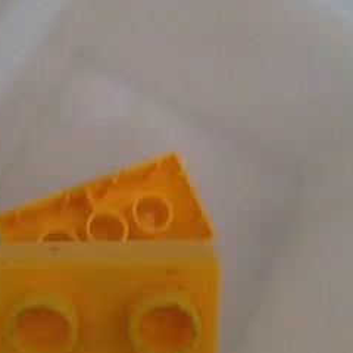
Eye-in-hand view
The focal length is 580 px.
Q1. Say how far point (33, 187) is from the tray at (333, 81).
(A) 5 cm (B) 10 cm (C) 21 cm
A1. (B) 10 cm

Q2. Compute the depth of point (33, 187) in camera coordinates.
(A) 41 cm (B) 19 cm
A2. (B) 19 cm

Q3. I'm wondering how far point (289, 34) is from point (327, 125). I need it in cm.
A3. 4 cm

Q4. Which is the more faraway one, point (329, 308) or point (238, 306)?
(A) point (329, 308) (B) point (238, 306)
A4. (B) point (238, 306)

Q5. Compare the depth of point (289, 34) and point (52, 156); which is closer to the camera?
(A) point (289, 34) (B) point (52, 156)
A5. (A) point (289, 34)

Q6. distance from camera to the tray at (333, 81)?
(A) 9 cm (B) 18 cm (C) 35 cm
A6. (B) 18 cm

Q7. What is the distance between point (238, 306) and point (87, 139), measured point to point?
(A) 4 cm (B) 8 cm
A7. (B) 8 cm

